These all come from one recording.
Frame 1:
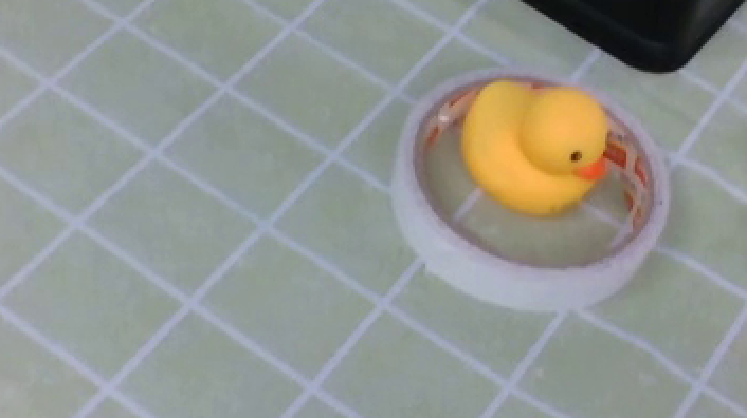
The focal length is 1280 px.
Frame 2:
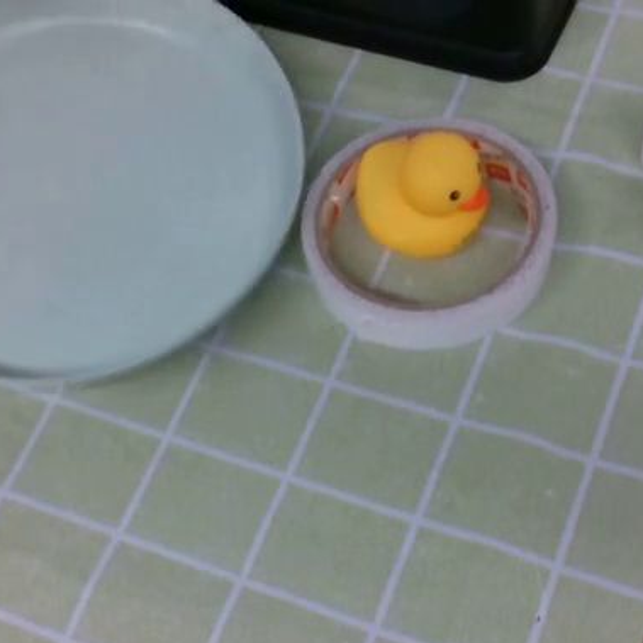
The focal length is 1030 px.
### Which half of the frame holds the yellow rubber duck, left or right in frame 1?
Right

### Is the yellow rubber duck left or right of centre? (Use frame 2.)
Right

